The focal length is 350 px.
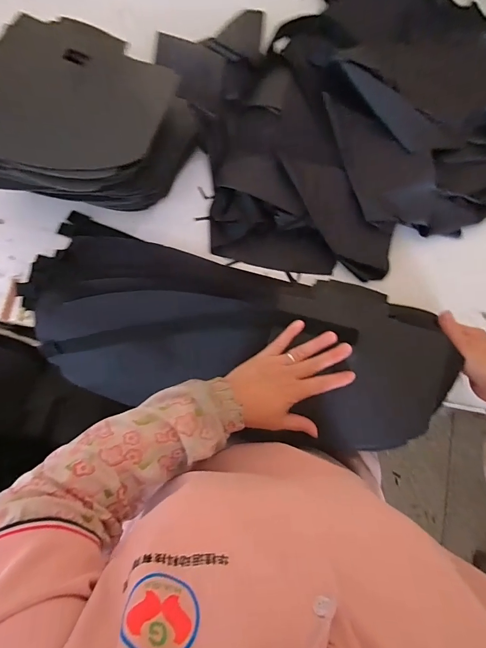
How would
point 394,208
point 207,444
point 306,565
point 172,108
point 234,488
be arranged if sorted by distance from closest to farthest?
point 306,565
point 234,488
point 207,444
point 172,108
point 394,208

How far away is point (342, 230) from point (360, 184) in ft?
0.22

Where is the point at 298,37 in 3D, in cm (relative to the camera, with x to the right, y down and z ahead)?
(8.4, -43.5, 53.9)

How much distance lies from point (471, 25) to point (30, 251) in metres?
0.80

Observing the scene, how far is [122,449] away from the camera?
1.148ft

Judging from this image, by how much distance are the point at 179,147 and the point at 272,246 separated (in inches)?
7.62

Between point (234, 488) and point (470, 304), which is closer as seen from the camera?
point (234, 488)

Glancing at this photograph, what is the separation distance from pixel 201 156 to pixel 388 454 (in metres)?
1.15

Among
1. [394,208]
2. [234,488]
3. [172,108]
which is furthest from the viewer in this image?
[394,208]

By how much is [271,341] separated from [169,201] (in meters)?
0.28

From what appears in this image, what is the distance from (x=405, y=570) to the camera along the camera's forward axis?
253 mm

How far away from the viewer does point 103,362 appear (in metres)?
0.52

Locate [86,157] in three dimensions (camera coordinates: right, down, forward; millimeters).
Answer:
(-215, -228, 486)

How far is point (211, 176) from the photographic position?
1.817ft

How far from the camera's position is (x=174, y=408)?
395 millimetres

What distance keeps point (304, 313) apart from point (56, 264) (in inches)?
13.99

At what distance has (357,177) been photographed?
0.50 m

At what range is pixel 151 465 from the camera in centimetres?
35.5

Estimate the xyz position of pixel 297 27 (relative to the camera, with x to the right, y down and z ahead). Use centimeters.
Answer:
(8.4, -45.7, 54.7)

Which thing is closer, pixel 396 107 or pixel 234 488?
pixel 234 488

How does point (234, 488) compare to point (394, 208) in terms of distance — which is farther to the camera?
point (394, 208)

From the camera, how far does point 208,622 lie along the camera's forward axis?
204 mm

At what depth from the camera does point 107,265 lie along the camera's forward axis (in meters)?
0.51
